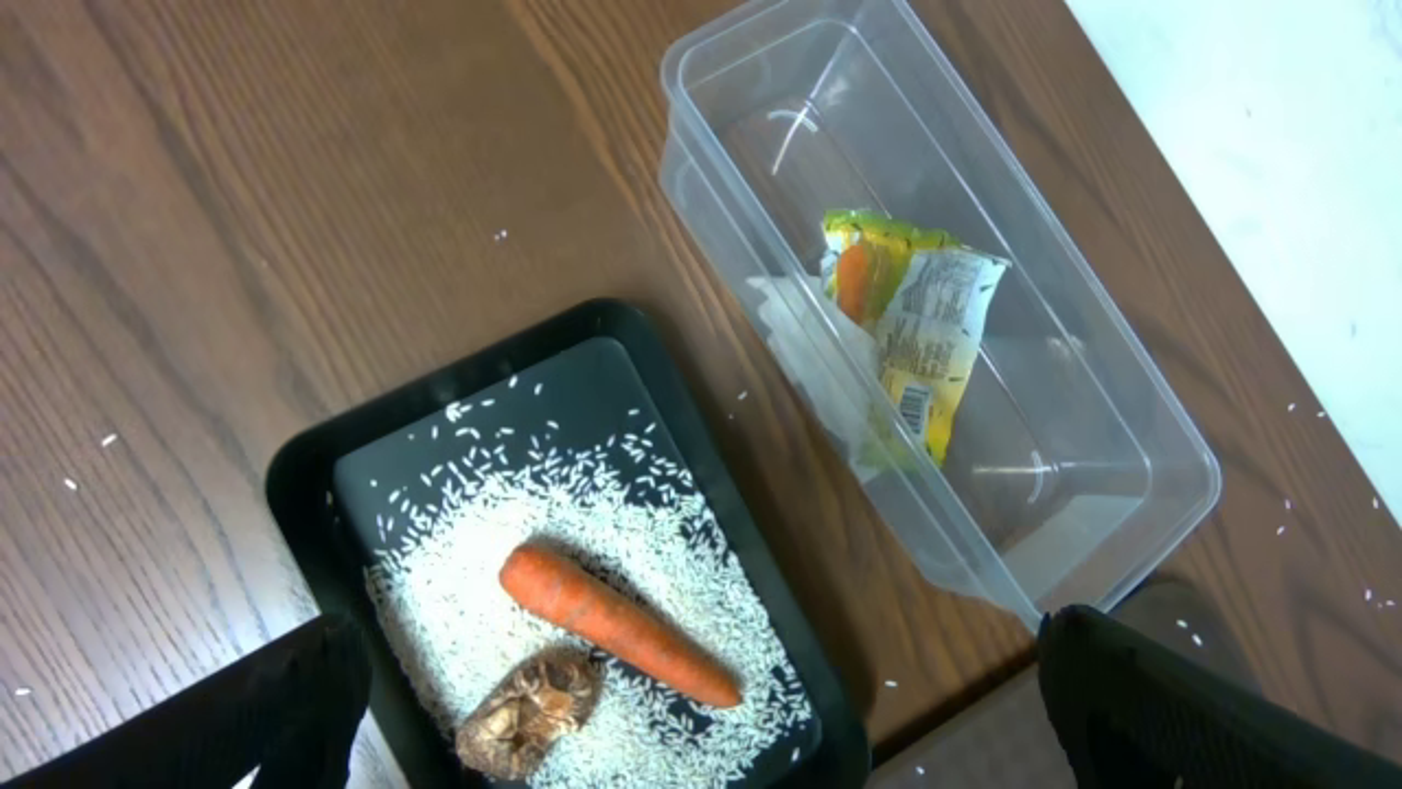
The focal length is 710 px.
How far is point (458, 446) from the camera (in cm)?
35.8
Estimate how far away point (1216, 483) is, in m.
0.34
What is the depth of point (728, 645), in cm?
37.2
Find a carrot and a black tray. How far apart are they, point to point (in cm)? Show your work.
Carrot: at (548, 584), depth ≈ 33.2 cm
Black tray: at (323, 529), depth ≈ 33.4 cm
Offset in the image plane ≈ 11.1 cm
Depth offset = 33.4 - 33.2 = 0.2 cm
Distance = sqrt(offset in the image plane^2 + depth offset^2) = sqrt(11.1^2 + 0.2^2) = 11.1 cm
